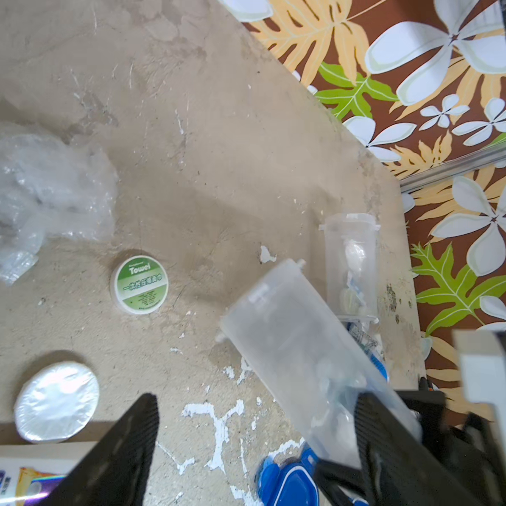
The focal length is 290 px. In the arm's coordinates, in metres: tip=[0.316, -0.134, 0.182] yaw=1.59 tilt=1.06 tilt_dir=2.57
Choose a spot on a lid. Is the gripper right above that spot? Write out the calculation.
Lid: at (55, 406)
Where the gripper would land: (100, 383)
Offset right in the picture ≈ -0.024 m
Offset up in the picture ≈ -0.012 m
Picture right, in the arm's axes = (cos(yaw), sin(yaw)) = (cos(1.59), sin(1.59)) = (-0.019, 1.000)
Picture up, in the arm's axes = (-sin(yaw), cos(yaw)) = (-1.000, -0.019)
Move = offset right × picture right + offset up × picture up = -0.024 × (-0.019, 1.000) + (-0.012) × (-1.000, -0.019) = (0.012, -0.024) m
Goal = tip + move = (0.316, -0.134) + (0.012, -0.024) = (0.328, -0.158) m
Distance to move = √(0.012² + (-0.024)²) = 0.027 m
Lined up (within 0.02 m)? 0.027 ≥ 0.02, so no
